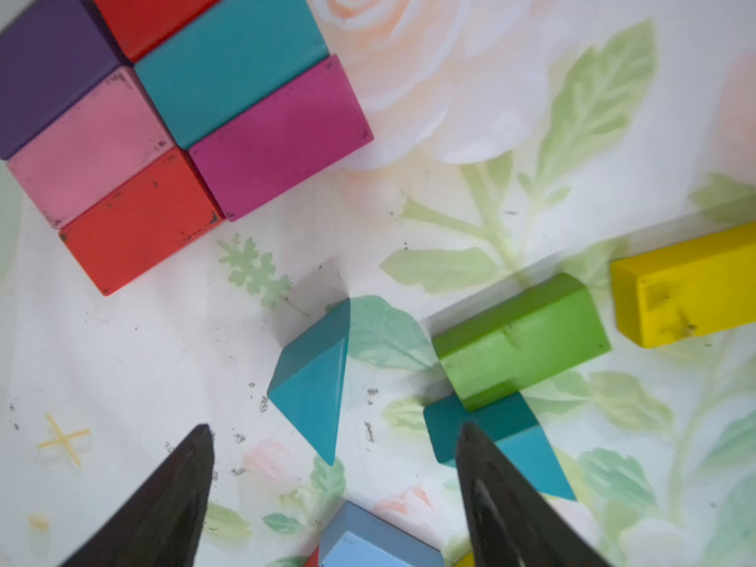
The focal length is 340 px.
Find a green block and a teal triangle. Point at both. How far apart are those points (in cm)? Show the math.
Green block: at (522, 342), depth: about 13.3 cm
Teal triangle: at (316, 383), depth: about 12.6 cm
Offset across the image: about 8.1 cm
Depth offset = 13.3 - 12.6 = 0.7 cm
Straight-line distance = sqrt(offset across the image^2 + depth offset^2) = sqrt(8.1^2 + 0.7^2) = 8.1 cm
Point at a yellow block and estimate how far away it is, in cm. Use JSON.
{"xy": [724, 278], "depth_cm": 12.1}
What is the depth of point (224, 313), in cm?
15.4
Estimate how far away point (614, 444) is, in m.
0.159
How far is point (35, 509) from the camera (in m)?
0.197
